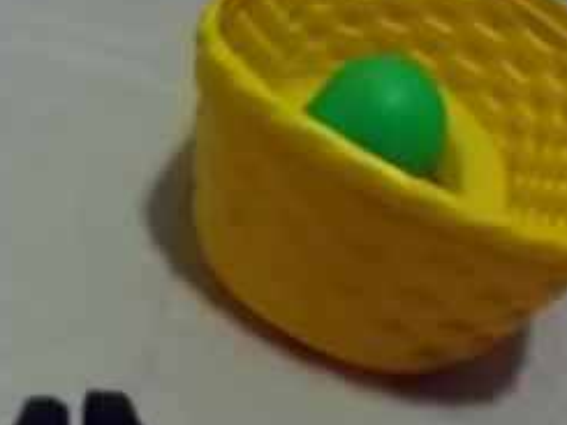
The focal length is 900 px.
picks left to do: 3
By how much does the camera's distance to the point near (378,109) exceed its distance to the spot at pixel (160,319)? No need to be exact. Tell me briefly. By about 3 inches.
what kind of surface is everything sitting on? A plain, pale greyish-white surface
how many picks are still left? There are 3 picks left.
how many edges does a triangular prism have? A triangular prism has 9 edges.
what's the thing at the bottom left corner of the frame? It looks like the two dark tips of the gripper's fingers.
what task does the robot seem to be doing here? It looks like a pick-and-place task, putting something into a container or taking it out, though one frame doesn't show which.
